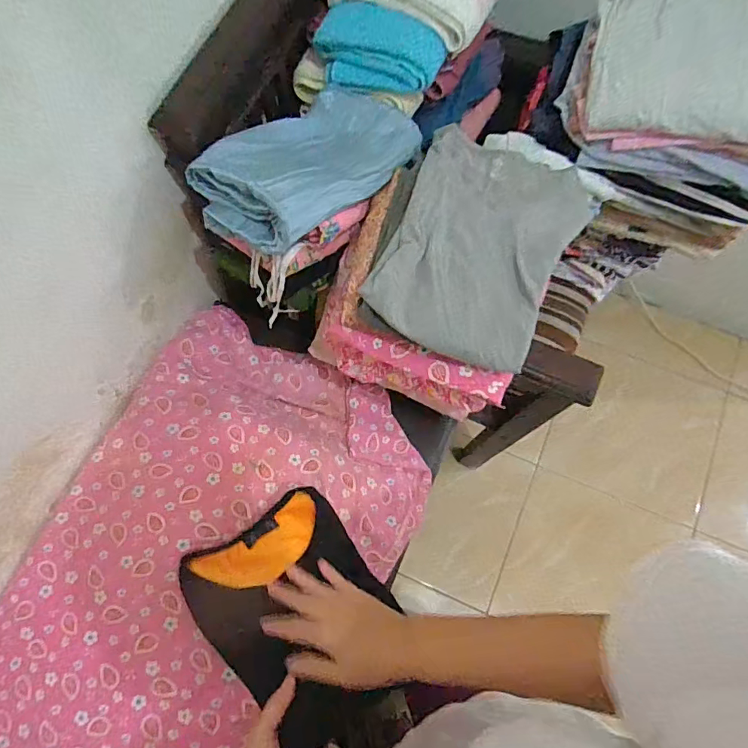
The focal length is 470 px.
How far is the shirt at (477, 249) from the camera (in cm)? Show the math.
Opposite edges: (523, 154), (432, 352)
Real size: about 27.2 cm
Size in the image = sqrt((523 - 432)^2 + (352 - 154)^2) = 218 px
Depth = focal length * real size / size in the image = 470 * 27.2 / 218 = 58.6 cm
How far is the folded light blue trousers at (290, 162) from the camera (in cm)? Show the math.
Opposite edges: (208, 229), (394, 106)
Real size: about 29.1 cm
Size in the image = sqrt((394 - 208)^2 + (229 - 106)^2) = 223 px
Depth = focal length * real size / size in the image = 470 * 29.1 / 223 = 61.3 cm
